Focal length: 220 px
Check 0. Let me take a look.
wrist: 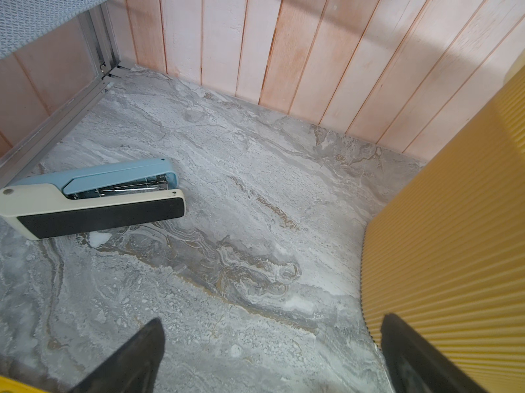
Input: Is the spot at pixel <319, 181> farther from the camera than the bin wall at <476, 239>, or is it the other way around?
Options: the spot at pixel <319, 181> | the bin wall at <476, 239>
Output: the spot at pixel <319, 181>
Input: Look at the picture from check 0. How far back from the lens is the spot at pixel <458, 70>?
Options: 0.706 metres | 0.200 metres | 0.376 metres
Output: 0.376 metres
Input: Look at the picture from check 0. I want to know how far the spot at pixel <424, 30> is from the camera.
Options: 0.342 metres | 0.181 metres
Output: 0.342 metres
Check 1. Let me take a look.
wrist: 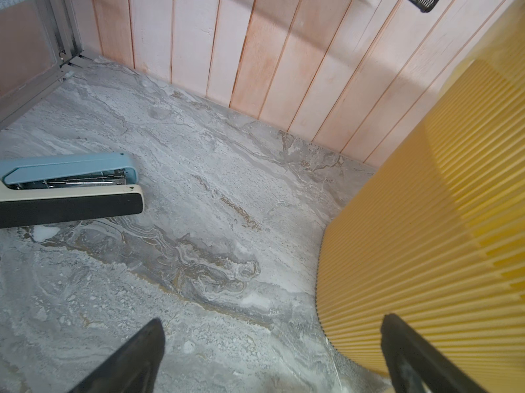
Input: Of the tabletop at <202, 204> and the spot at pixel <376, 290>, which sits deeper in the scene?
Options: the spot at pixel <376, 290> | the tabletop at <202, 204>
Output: the tabletop at <202, 204>
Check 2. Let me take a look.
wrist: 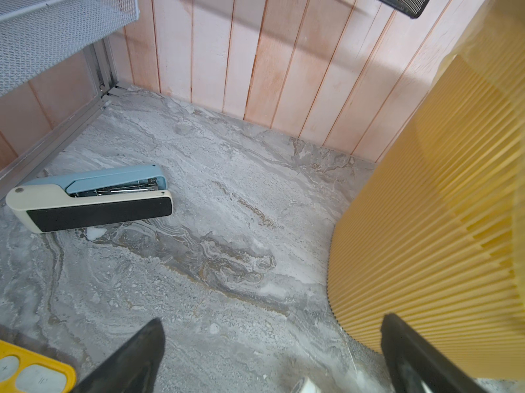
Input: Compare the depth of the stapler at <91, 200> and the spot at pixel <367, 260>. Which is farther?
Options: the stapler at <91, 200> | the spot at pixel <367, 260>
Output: the stapler at <91, 200>
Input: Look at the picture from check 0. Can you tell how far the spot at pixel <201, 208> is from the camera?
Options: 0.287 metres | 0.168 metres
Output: 0.287 metres
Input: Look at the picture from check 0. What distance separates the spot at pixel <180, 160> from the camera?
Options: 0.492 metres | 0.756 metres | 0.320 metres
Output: 0.320 metres
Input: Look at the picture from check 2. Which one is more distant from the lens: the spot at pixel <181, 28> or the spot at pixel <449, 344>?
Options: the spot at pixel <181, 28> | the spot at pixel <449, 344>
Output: the spot at pixel <181, 28>
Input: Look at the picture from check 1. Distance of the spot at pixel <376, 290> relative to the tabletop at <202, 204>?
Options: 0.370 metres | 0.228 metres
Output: 0.228 metres
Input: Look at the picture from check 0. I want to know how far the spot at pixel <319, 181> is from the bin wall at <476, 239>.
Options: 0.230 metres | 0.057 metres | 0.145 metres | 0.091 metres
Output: 0.230 metres
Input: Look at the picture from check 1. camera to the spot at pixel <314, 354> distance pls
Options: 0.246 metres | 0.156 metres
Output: 0.246 metres
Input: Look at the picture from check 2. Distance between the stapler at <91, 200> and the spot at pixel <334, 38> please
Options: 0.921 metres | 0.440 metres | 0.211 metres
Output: 0.440 metres
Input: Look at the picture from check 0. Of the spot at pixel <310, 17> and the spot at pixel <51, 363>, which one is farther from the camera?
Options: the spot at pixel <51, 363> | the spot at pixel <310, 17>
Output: the spot at pixel <310, 17>
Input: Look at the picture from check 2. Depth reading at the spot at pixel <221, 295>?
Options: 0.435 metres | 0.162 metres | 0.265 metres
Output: 0.265 metres
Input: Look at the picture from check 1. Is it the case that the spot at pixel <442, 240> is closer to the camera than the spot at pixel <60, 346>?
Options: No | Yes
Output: Yes
